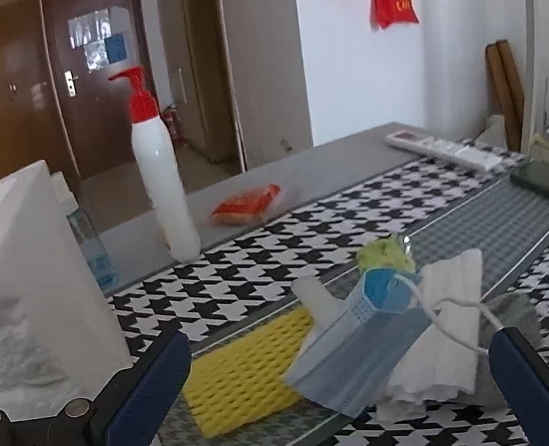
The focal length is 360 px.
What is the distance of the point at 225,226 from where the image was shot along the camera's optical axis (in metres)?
0.417

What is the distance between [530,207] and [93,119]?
3.762 m

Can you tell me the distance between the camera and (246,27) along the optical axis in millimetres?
1622

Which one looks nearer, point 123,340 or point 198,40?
point 123,340

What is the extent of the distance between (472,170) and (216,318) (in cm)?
37.4

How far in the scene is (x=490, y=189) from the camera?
0.381 meters

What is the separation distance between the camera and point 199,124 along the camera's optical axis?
2927mm

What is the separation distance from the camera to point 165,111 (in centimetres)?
353.3

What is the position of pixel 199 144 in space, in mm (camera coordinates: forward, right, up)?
(3142, -688, 696)

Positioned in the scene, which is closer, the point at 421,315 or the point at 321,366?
the point at 421,315

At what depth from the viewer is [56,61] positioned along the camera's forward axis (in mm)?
2817

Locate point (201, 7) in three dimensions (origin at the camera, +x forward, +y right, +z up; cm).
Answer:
(231.6, -61.4, 158.9)

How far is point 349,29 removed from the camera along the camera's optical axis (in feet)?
4.380

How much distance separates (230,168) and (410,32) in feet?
5.544

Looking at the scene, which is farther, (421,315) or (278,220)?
(278,220)

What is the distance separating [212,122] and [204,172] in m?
0.401

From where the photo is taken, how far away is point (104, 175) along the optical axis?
11.006ft

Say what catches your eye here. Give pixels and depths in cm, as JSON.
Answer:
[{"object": "blue face mask", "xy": [359, 351], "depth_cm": 15.4}, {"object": "folded white cloth", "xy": [438, 363], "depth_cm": 16.9}, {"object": "yellow sponge", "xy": [242, 380], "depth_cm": 20.7}]
